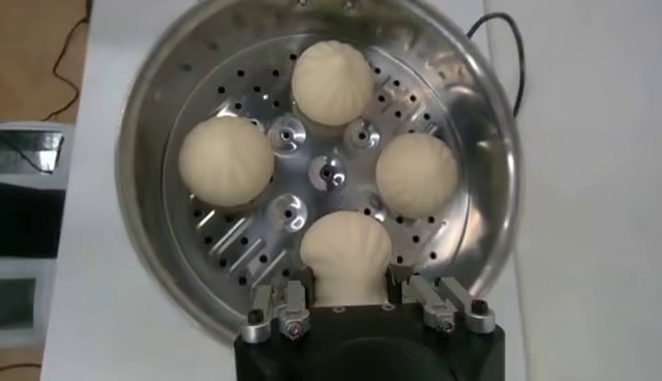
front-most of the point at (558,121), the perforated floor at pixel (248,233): The perforated floor at pixel (248,233)
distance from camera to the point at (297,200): 30.4 cm
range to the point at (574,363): 44.2 cm
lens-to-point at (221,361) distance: 40.4 cm
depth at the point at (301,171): 30.9 cm
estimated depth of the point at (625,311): 47.1 cm
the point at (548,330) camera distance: 45.2 cm
